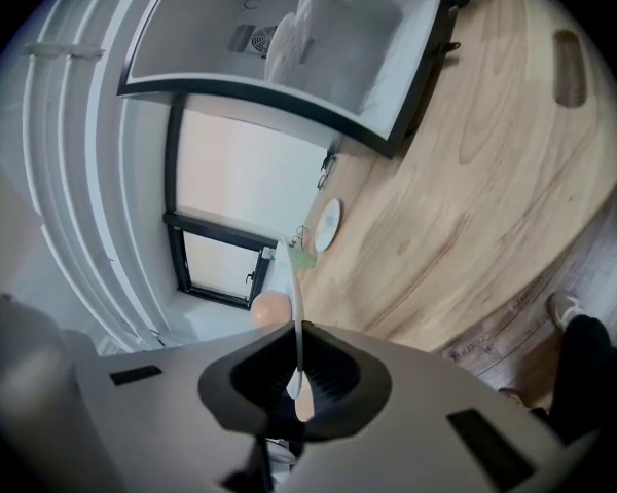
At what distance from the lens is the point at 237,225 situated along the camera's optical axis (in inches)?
44.52

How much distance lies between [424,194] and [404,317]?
0.472 feet

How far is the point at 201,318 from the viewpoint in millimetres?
1293

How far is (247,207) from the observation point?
1.053m

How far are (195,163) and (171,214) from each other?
458 mm

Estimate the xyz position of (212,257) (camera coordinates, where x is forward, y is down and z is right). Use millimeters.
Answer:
(1251, 97, -858)

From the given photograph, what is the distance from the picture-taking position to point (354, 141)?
0.612 ft

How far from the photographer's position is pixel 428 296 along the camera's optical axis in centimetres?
12.8

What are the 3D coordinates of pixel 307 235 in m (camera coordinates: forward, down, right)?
(0.624, -0.043, -0.002)

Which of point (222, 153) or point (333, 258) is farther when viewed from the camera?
point (222, 153)

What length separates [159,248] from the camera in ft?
3.232

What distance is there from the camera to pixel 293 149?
33.44 inches

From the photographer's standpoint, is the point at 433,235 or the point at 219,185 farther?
the point at 219,185

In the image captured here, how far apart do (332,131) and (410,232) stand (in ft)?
0.546

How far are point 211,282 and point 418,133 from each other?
1801 millimetres

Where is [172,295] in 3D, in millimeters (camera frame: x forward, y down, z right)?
(1289, 525, -1450)

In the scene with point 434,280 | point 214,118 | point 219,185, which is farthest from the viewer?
point 219,185

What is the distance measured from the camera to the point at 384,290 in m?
0.188

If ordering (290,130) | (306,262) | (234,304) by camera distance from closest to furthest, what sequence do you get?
(290,130), (306,262), (234,304)

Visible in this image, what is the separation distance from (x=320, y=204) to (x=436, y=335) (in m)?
0.539

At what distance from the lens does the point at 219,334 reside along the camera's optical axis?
4.797 ft

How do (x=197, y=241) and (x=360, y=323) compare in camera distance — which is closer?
(x=360, y=323)

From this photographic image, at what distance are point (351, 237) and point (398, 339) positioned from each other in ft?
0.664
